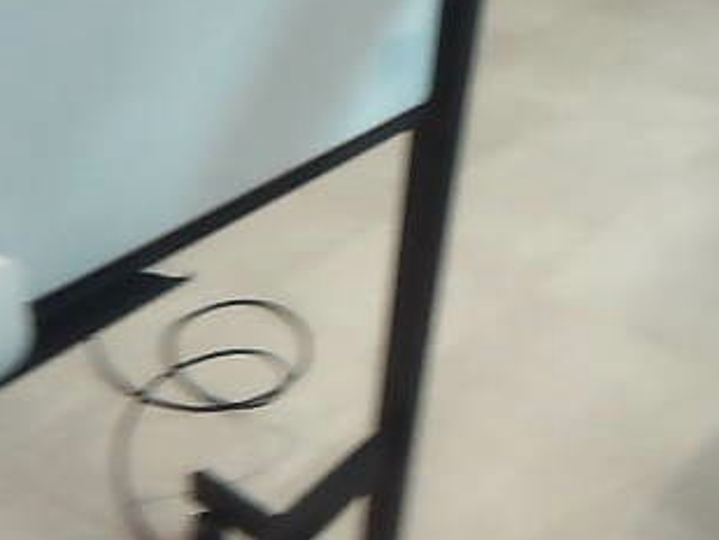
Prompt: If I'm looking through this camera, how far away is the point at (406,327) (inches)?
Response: Close to 36.3 inches.

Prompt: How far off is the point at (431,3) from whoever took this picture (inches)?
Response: About 29.0 inches.

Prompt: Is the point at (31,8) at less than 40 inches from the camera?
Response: Yes

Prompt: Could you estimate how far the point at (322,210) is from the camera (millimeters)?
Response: It's 1969 millimeters away.

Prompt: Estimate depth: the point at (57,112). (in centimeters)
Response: The point at (57,112) sits about 50.7 centimeters away.

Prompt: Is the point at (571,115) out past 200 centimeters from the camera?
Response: Yes

